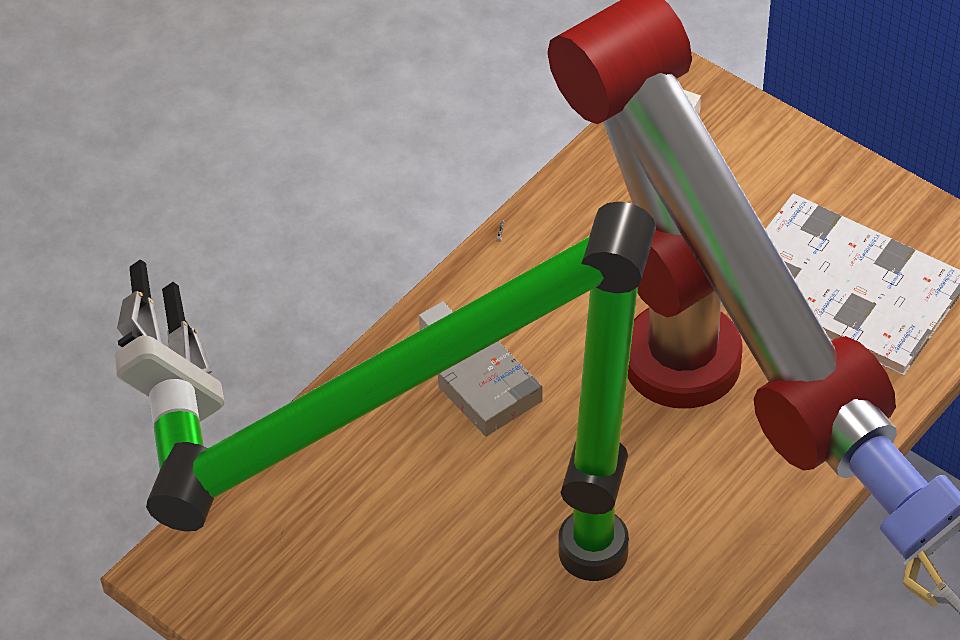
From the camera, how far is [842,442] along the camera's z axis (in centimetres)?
245.3

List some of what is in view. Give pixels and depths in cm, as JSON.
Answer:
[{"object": "box", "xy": [491, 388], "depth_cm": 263.9}]

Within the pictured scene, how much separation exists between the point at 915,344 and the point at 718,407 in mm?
226

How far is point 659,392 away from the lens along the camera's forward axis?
263.4 cm

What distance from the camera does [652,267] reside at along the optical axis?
250.6 cm

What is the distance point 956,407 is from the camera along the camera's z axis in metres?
3.47

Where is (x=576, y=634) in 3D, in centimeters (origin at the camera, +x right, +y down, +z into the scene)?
(9.6, 31.4, 248.1)

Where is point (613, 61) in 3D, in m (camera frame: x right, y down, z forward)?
(0.128, -0.249, 2.396)

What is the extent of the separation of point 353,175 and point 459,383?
1.38m

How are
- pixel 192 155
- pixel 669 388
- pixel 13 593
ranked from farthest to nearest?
1. pixel 192 155
2. pixel 13 593
3. pixel 669 388

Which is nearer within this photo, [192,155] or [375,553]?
[375,553]

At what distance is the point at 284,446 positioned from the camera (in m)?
2.17

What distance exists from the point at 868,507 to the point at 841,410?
112.3cm

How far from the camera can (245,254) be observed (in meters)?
3.88

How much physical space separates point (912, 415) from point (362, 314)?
1330 millimetres

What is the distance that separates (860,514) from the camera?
3547 mm

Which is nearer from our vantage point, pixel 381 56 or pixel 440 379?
pixel 440 379

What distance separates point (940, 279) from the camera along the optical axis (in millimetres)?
2730
